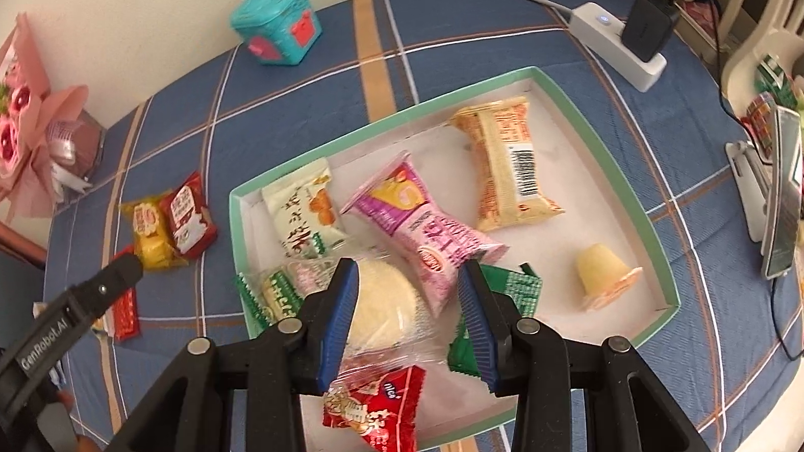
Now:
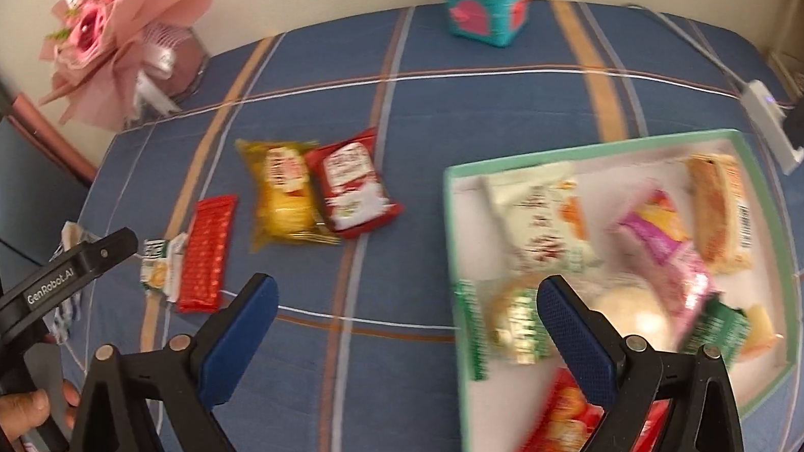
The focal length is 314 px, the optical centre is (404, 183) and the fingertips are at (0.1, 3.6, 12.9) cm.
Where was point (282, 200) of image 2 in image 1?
[146, 242]
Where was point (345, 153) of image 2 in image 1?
[179, 196]
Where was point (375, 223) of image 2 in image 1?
[202, 243]
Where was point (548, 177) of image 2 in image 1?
[308, 176]
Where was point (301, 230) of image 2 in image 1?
[163, 260]
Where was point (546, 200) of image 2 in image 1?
[299, 198]
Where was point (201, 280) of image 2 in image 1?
[123, 314]
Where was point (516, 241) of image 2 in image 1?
[281, 236]
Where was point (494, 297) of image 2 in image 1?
[261, 283]
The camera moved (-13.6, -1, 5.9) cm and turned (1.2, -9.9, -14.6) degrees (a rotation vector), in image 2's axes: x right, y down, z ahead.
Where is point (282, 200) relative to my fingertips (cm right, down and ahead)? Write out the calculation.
Match in image 1: (146, 242)
Lens distortion: too large to triangulate
Depth by eye ≈ 21.5 cm
Right of the camera ≈ -8.8 cm
Down from the camera ≈ 1.2 cm
Offset = (right, down, depth) − fingertips = (-8.8, 1.2, 21.5) − (0.1, 3.6, 12.9) = (-8.9, -2.4, 8.6) cm
Would closing now pinch that exact spot? no
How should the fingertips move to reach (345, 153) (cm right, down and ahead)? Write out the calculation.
Match in image 1: (179, 196)
Lens distortion: too large to triangulate
Depth by eye ≈ 24.8 cm
Right of the camera = (x − centre x) × depth / focal length = (345 − 404) × 24.8 / 314 = -4.7 cm
Down from the camera = (y − centre y) × depth / focal length = (153 − 183) × 24.8 / 314 = -2.4 cm
Offset = (right, down, depth) − fingertips = (-4.7, -2.4, 24.8) − (0.1, 3.6, 12.9) = (-4.8, -6.0, 11.9) cm
Would closing now pinch that exact spot? no
